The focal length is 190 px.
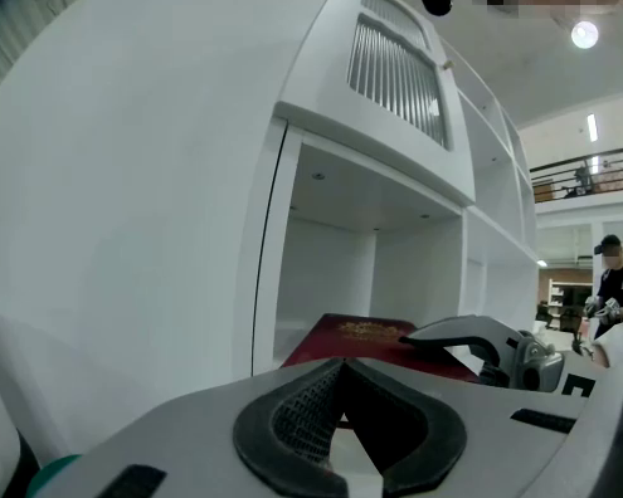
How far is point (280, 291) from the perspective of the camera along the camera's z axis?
0.36 meters

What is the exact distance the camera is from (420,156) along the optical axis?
189mm

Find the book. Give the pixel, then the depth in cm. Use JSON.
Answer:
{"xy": [353, 336], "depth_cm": 19.7}

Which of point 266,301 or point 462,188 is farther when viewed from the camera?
point 462,188

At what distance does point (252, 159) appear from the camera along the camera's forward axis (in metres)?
0.15

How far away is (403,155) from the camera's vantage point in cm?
17.9

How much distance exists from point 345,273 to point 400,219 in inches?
6.67

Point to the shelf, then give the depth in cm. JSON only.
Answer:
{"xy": [310, 140], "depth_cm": 16.4}

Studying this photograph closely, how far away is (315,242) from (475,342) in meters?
0.32

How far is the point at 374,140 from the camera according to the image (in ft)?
0.55

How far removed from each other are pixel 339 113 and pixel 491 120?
2.616ft

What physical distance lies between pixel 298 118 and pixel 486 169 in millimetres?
725

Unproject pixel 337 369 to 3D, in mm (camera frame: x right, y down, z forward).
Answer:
(13, 65, 91)

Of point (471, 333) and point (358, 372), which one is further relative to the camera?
point (471, 333)

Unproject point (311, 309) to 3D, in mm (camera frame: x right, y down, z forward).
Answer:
(-2, 126, 382)

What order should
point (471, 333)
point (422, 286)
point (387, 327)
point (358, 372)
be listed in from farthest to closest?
point (422, 286), point (387, 327), point (471, 333), point (358, 372)

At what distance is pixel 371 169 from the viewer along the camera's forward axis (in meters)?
0.18

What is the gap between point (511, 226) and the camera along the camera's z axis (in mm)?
400

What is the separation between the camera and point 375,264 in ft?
1.40

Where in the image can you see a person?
[617,286]
